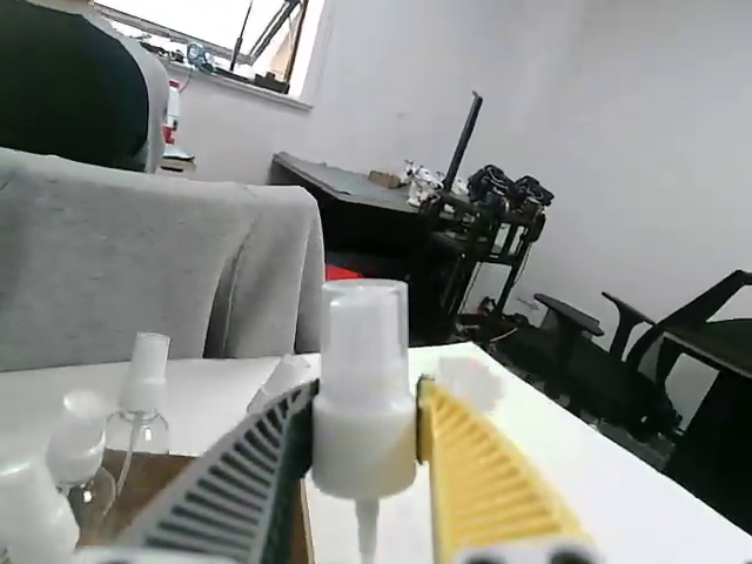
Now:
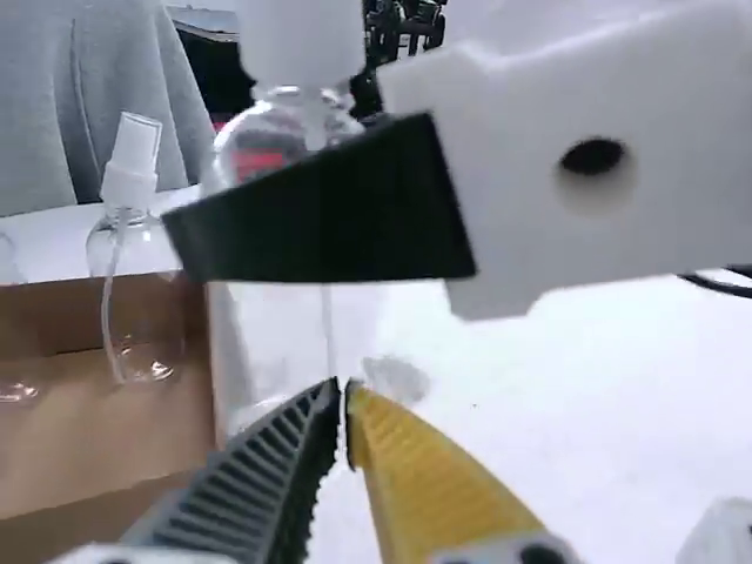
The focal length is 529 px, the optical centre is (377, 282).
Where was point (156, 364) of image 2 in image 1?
hidden
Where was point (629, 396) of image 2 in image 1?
out of view
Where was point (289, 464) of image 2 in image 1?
on the gripper
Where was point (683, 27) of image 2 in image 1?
out of view
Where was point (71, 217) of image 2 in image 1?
[195, 369]
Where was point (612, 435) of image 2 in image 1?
out of view
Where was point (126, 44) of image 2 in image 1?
[282, 243]
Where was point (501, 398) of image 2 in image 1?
out of view
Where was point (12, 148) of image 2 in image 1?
[172, 309]
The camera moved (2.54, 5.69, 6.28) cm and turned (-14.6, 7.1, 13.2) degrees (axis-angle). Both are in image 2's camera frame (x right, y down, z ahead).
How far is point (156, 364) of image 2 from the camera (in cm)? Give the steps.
Same point in image 1: hidden, so can't triangulate
Estimated depth ≈ 31.5 cm
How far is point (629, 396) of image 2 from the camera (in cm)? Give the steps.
Same point in image 1: out of view, so can't triangulate
Estimated depth ≈ 34.4 cm
